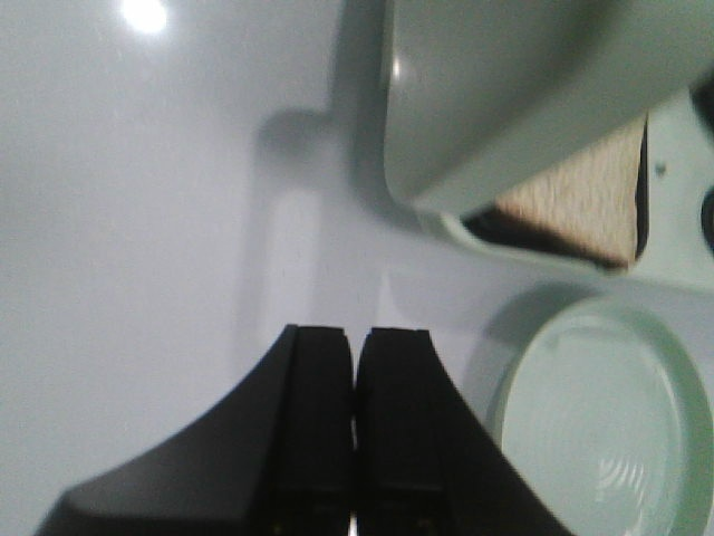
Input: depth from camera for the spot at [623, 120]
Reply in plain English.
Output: The estimated depth of the spot at [623, 120] from the camera is 5.5 inches.
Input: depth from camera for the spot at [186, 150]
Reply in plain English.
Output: The estimated depth of the spot at [186, 150] from the camera is 11.9 inches.
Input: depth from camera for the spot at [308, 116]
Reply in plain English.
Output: The estimated depth of the spot at [308, 116] from the camera is 13.1 inches.
